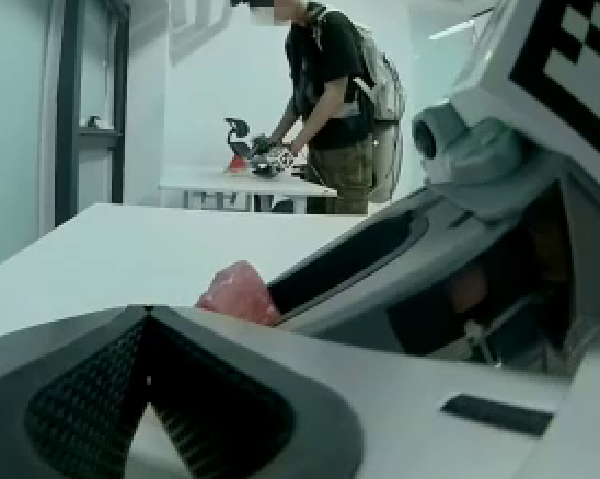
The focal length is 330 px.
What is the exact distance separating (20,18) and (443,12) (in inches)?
158.52

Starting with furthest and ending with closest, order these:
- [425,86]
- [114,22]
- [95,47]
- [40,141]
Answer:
[425,86] > [114,22] > [95,47] > [40,141]

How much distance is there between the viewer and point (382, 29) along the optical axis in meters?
3.078

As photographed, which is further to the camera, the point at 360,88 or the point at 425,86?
the point at 425,86

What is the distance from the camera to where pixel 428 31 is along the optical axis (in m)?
3.237

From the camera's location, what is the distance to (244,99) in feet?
9.285

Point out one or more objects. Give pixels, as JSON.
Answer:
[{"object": "meat", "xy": [237, 296]}]

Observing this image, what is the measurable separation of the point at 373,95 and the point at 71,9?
127.2 centimetres

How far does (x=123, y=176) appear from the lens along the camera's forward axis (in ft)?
6.074

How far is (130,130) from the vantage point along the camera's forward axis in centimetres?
175.9

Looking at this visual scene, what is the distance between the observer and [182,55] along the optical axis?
255.5 cm

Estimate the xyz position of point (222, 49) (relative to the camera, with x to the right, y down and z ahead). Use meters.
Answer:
(-0.597, -1.715, 2.653)

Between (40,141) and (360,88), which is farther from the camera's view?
(360,88)

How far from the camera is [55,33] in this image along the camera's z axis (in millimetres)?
764

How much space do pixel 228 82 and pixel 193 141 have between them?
0.641 meters

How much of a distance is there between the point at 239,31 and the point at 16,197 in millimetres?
2658

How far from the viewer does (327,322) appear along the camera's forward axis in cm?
10.5

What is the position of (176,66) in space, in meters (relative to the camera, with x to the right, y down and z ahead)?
(-1.022, -1.548, 2.563)
